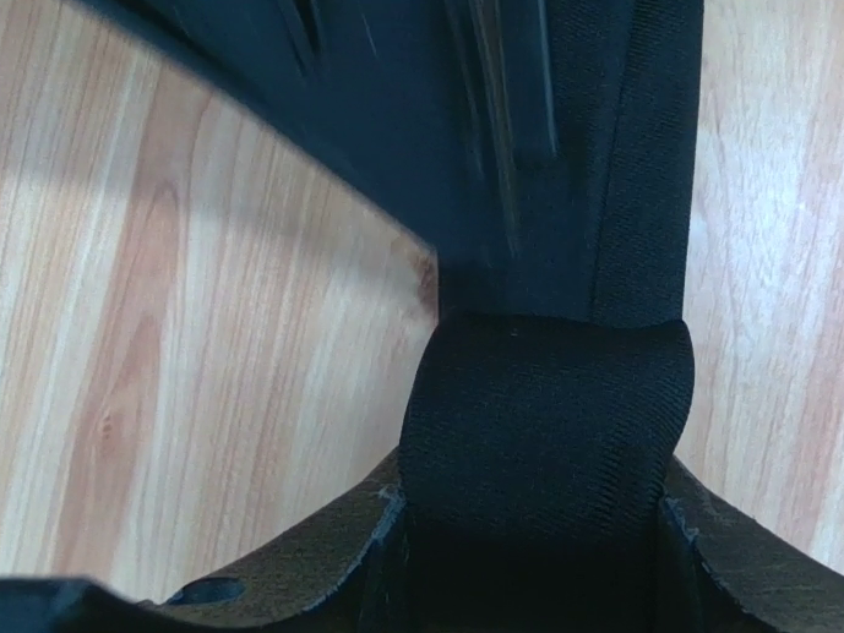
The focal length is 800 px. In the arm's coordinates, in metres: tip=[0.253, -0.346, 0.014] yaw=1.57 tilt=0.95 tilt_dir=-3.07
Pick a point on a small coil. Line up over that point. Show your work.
Small coil: at (548, 419)
Where the gripper would land: (534, 445)
Error right in the picture: about 0.007 m
Error up in the picture: about 0.005 m
Picture right, in the arm's axes = (cos(yaw), sin(yaw)) = (cos(1.57), sin(1.57)) = (0.001, 1.000)
Picture up, in the arm's axes = (-sin(yaw), cos(yaw)) = (-1.000, 0.001)
Move = error right * picture right + error up * picture up = 0.007 * (0.001, 1.000) + 0.005 * (-1.000, 0.001) = (-0.005, 0.007) m
Goal = tip + move = (0.253, -0.346) + (-0.005, 0.007) = (0.248, -0.339) m
Length of the move = sqrt((-0.005)^2 + 0.007^2) = 0.009 m
Lined up to begin with (within 0.02 m)? 0.009 < 0.02, so yes
